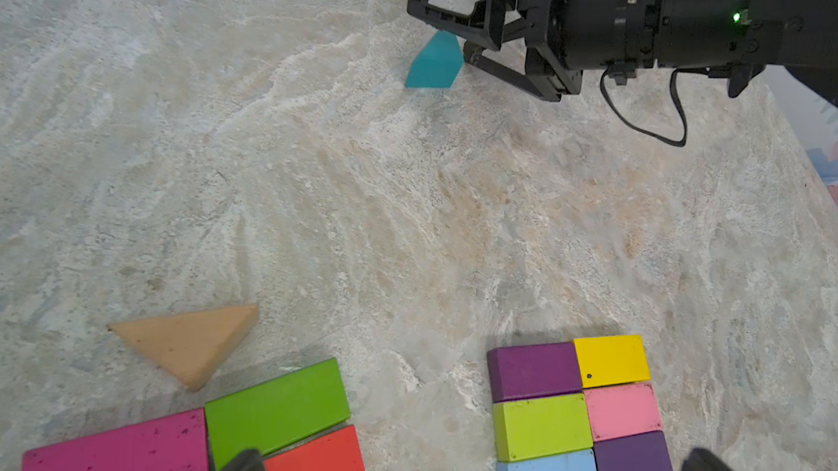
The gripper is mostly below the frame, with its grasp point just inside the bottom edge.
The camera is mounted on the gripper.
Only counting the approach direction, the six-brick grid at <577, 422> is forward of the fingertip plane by 0.125 m.
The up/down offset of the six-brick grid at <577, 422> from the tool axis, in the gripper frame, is 0.139 m down.
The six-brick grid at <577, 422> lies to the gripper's right.
